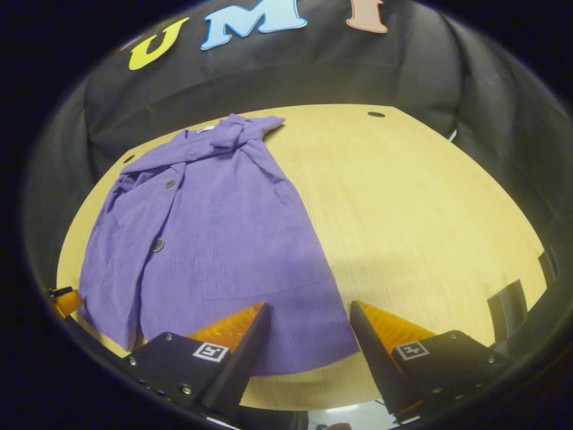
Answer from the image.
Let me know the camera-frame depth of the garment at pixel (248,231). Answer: 0.188 meters.
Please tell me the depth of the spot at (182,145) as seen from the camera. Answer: Looks like 0.310 meters.
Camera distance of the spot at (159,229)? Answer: 0.198 meters or so.
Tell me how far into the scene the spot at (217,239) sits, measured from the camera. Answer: I'd say 0.184 meters.
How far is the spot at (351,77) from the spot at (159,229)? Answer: It comes to 0.682 meters.
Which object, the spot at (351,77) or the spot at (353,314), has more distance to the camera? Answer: I think the spot at (351,77).
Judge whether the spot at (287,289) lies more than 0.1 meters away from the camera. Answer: yes
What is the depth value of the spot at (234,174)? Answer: 0.257 meters, roughly.
